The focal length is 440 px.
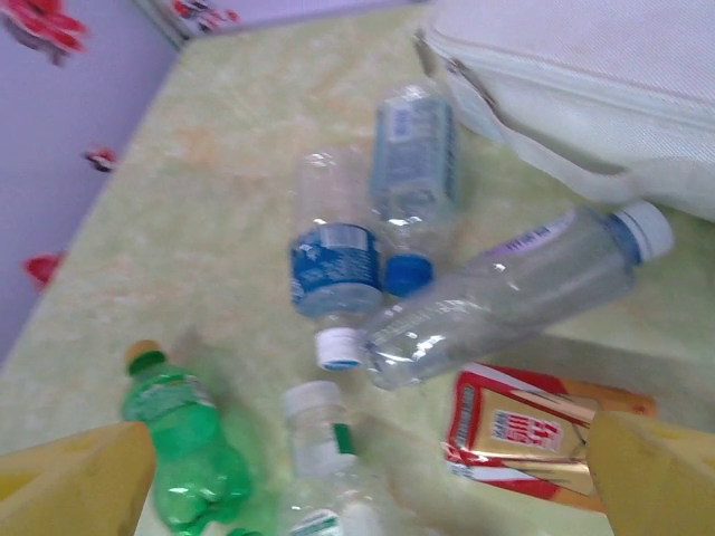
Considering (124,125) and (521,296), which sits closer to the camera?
(521,296)

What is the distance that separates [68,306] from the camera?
49.7 cm

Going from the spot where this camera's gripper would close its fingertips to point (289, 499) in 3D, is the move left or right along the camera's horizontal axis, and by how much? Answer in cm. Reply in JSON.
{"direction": "left", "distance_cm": 4.2}

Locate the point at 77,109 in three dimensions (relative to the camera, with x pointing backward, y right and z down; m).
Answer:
(-0.594, -0.391, -0.219)

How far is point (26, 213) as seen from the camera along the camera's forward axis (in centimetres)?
56.4

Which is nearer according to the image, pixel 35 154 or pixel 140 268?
pixel 140 268

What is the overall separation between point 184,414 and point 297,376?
8.3 cm

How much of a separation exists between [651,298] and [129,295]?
464mm

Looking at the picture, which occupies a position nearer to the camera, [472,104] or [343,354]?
[343,354]

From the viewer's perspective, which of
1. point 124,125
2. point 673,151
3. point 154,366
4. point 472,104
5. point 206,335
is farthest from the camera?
point 124,125

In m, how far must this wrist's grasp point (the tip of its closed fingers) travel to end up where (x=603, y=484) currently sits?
0.049

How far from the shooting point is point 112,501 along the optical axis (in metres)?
0.080

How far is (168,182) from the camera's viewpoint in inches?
20.07

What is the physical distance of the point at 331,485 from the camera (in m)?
0.245

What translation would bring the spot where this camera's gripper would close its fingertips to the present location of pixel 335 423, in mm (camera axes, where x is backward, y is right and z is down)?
(-172, -17, 58)

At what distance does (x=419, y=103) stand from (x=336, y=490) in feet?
0.849

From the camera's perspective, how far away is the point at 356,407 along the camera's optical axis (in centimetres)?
30.1

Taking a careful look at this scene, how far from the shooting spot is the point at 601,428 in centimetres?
8.8

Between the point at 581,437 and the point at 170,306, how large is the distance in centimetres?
36.8

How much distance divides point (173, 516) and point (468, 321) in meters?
0.219

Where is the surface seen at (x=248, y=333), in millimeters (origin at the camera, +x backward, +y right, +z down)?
(-368, -95, 55)

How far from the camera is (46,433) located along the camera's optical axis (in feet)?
1.402

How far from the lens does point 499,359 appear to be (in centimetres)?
27.3

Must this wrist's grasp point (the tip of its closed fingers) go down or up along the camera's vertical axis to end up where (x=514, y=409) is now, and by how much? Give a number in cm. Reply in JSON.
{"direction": "down", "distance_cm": 3.0}

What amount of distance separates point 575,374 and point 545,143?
0.465ft

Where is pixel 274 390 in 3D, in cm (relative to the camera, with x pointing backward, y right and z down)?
(-33.5, -6.7, 9.4)

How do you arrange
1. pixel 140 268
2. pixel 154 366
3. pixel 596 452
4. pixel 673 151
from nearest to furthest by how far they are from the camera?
pixel 596 452 < pixel 673 151 < pixel 154 366 < pixel 140 268
